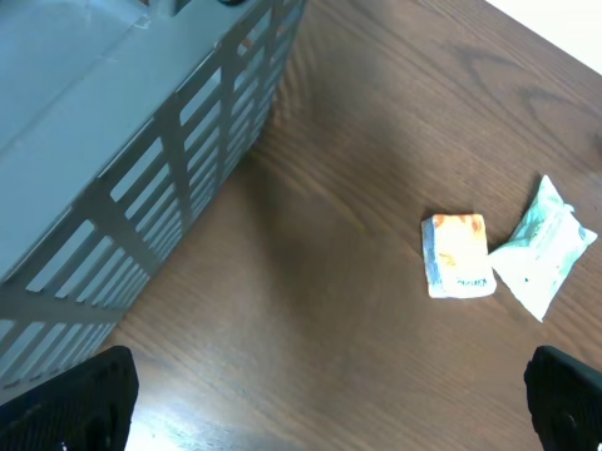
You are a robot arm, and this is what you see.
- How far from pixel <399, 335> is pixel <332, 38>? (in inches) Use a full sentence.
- The distance separating pixel <332, 38> and pixel <399, 335> is roughly 12.3in.
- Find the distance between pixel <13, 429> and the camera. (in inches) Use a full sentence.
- From the viewpoint of this photo, pixel <13, 429> is 2.5in away.
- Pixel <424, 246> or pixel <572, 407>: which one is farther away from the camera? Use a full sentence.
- Of pixel <424, 246> and pixel <572, 407>, the one sitting further away is pixel <424, 246>.
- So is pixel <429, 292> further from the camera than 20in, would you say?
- nope
